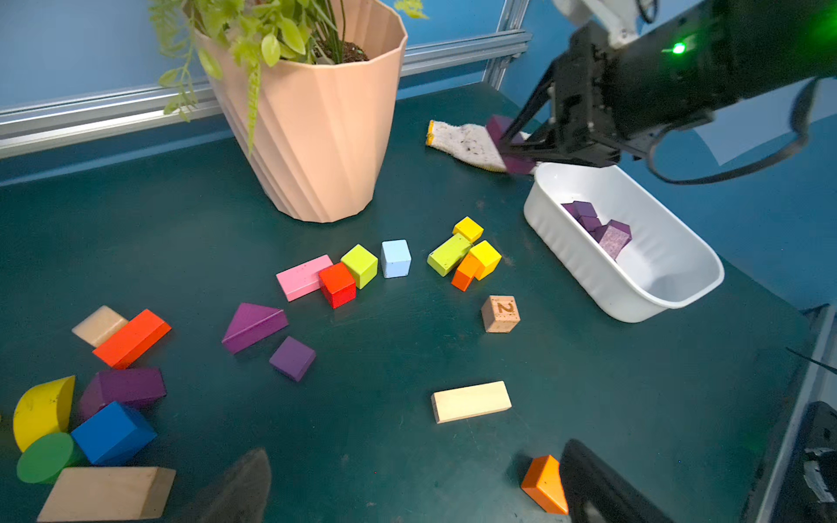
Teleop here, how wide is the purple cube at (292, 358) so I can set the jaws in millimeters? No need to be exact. 34 mm
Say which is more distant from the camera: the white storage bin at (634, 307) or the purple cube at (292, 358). the white storage bin
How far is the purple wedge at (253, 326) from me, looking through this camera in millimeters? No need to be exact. 272 mm
